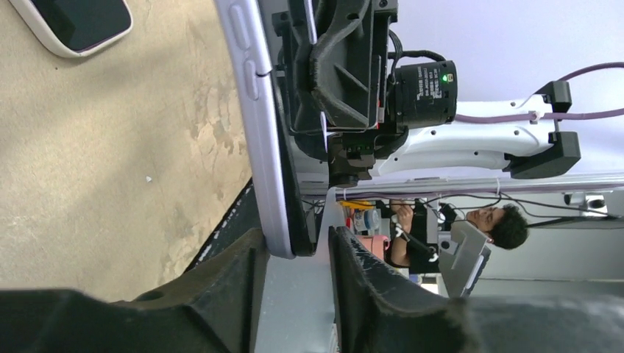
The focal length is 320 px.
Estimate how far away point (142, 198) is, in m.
0.260
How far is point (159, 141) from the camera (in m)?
0.281
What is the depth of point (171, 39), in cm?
30.0
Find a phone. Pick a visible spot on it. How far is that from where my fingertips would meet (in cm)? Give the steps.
Where the fingertips would meet: at (300, 233), depth ≈ 14.8 cm
Phone: at (76, 26), depth ≈ 20.1 cm
Forward = object depth − fingertip depth = 20.1 − 14.8 = 5.3 cm
Right of the fingertips ≈ -14.6 cm
Down from the fingertips ≈ -12.3 cm
Distance = √(forward² + right² + down²) = √(5.3² + (-14.6)² + (-12.3)²) = 19.8 cm
